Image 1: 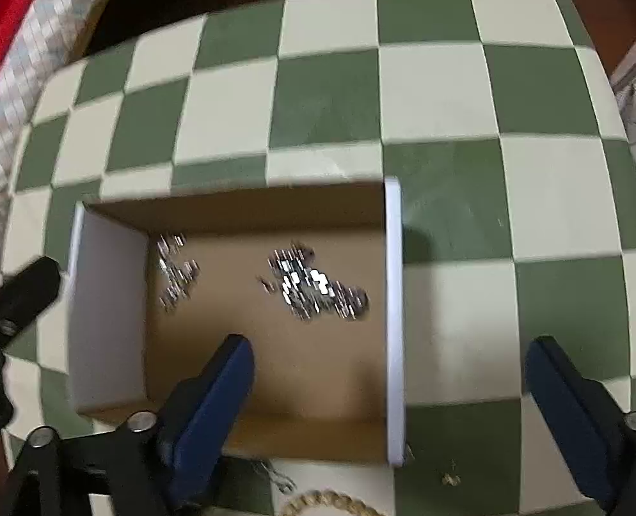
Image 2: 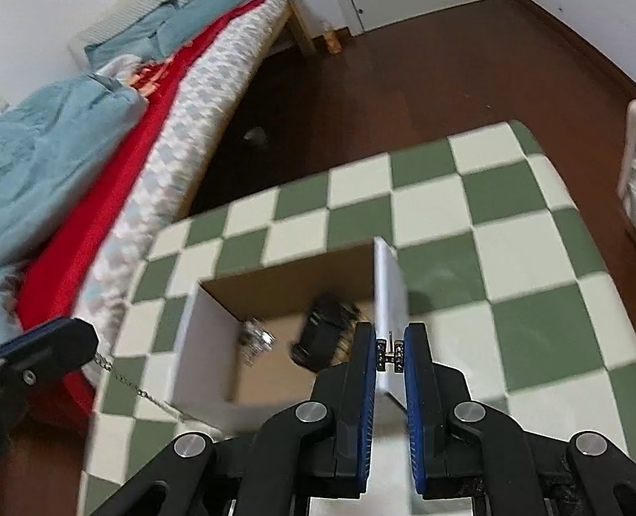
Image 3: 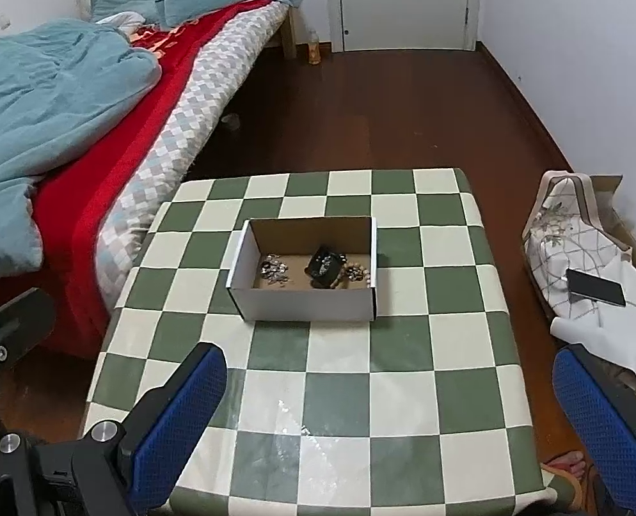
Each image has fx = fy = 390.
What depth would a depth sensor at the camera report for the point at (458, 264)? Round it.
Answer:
approx. 53 centimeters
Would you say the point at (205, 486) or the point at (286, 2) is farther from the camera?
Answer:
the point at (286, 2)
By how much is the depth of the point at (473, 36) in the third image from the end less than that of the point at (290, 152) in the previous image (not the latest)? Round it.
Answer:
122 centimeters
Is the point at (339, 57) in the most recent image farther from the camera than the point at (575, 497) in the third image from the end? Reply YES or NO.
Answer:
YES
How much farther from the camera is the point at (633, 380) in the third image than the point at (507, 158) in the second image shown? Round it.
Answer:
17 centimeters
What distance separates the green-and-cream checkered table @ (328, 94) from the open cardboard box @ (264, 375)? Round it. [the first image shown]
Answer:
approx. 19 centimeters
